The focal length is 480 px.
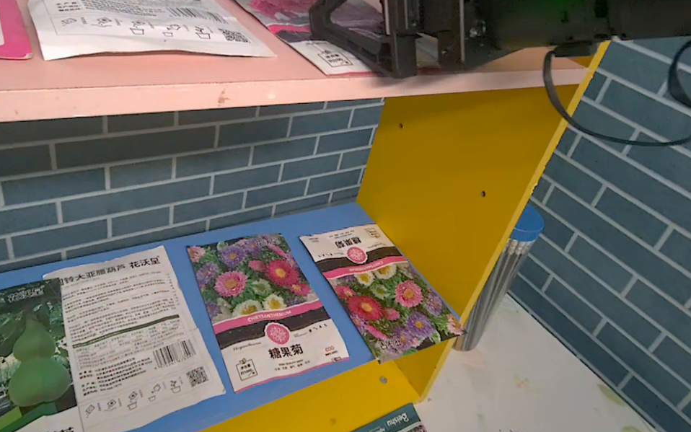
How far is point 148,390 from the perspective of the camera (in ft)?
1.243

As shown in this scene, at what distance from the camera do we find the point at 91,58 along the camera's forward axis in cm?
20.4

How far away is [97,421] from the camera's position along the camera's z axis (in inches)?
13.79

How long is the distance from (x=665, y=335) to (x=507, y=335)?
0.200 metres

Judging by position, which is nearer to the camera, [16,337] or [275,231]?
[16,337]

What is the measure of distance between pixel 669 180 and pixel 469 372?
0.348 meters

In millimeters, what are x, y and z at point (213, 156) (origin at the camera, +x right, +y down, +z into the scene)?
(-200, -84, 705)

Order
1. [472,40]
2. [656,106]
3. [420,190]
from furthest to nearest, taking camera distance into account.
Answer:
[656,106] → [420,190] → [472,40]

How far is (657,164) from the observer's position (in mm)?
673

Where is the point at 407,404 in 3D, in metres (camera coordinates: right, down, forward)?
(0.070, 0.210, 0.610)

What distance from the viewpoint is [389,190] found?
597 mm

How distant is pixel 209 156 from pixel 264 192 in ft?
0.459

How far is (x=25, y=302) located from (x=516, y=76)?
43.2 cm

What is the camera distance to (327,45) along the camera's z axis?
290 mm

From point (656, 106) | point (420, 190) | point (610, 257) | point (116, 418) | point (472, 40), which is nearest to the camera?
point (472, 40)

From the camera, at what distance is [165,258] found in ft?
1.575

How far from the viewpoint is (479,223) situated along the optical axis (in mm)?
499

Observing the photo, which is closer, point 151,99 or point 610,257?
point 151,99

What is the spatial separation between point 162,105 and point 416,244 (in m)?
0.409

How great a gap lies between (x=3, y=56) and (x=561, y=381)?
0.740m

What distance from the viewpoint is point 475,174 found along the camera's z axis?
19.32 inches

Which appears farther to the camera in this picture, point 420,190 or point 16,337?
point 420,190

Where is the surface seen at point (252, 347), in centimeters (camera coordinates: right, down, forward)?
(-8.5, 10.9, 43.5)
